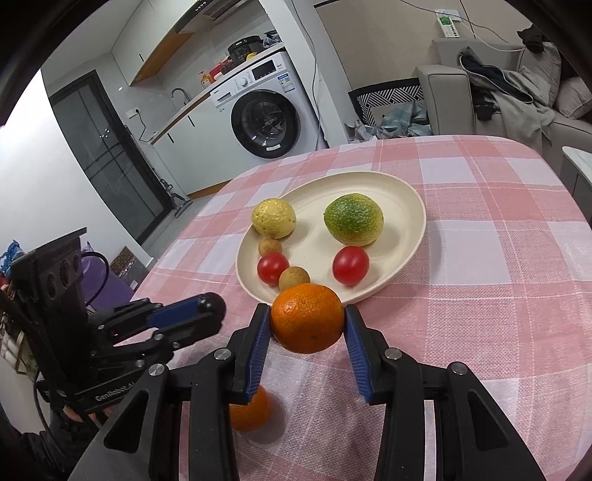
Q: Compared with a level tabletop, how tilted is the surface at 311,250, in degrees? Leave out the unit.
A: 1
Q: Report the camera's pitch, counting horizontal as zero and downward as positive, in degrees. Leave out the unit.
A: 36
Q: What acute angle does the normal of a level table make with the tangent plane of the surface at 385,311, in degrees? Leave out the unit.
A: 90
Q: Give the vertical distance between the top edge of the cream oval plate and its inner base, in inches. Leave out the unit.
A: 1.0
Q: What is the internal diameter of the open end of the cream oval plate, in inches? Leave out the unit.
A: 7.3
